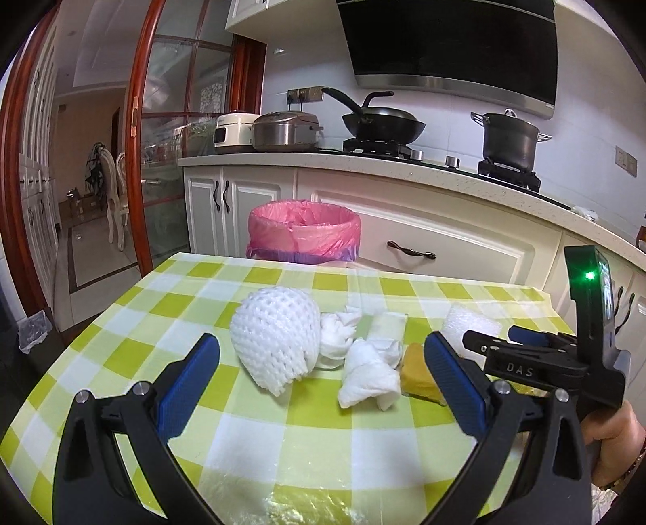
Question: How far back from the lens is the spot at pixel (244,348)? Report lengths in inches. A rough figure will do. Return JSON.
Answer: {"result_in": 8}

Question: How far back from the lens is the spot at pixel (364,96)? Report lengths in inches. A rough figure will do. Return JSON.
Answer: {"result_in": 40}

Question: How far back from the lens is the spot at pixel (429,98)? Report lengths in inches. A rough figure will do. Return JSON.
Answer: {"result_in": 34}

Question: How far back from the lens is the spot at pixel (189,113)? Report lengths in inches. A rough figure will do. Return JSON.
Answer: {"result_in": 44}

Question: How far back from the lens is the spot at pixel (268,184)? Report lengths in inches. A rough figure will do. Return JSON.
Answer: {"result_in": 31}

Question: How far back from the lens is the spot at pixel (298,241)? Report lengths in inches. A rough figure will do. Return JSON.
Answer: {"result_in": 18}

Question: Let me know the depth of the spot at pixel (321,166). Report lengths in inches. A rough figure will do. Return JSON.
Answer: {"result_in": 24}

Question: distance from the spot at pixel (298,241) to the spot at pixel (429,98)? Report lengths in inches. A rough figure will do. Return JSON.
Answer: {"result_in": 38}

